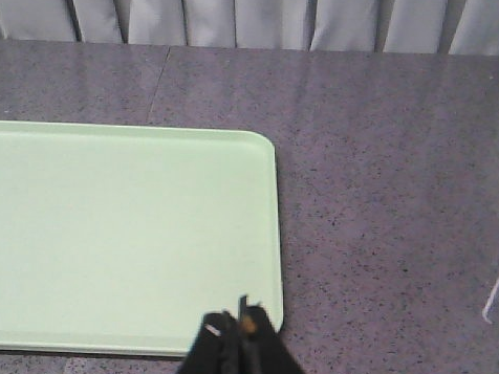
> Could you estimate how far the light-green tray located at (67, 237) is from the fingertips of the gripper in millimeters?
323 millimetres
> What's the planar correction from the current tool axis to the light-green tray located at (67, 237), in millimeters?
132 millimetres left; 95 millimetres down
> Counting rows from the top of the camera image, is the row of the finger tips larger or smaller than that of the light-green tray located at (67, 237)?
larger
